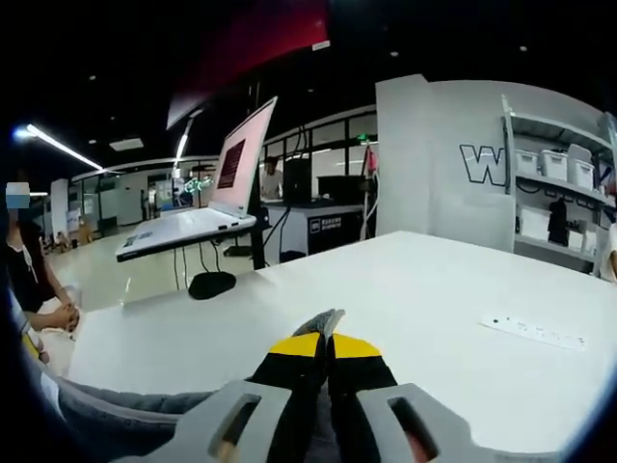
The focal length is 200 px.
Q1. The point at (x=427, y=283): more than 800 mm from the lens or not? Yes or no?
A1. no

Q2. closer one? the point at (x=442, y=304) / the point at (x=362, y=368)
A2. That's the point at (x=362, y=368).

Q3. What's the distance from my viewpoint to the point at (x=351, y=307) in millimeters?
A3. It's roughly 313 mm from the lens.

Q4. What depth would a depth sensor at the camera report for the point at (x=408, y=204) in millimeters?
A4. Its depth is about 2311 mm.

